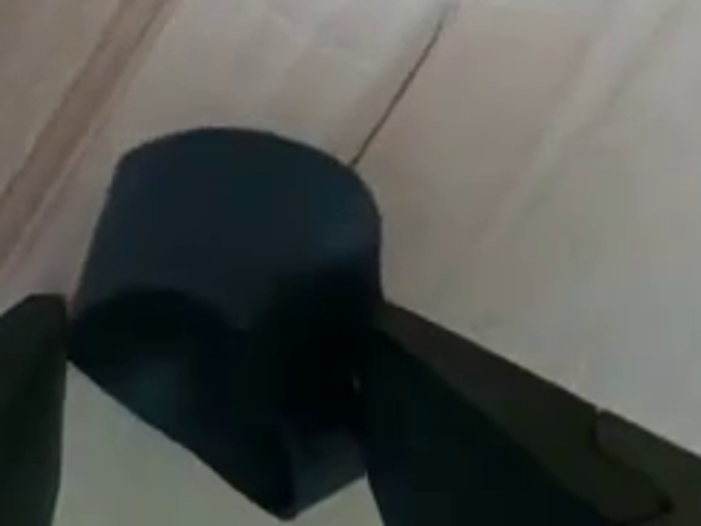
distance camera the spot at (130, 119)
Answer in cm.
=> Depth: 9.4 cm.
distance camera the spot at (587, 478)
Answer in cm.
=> Depth: 7.2 cm.
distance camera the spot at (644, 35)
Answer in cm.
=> Depth: 10.4 cm.
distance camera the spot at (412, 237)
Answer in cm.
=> Depth: 10.6 cm.
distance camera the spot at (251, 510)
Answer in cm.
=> Depth: 11.5 cm.
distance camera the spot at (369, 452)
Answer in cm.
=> Depth: 10.6 cm.
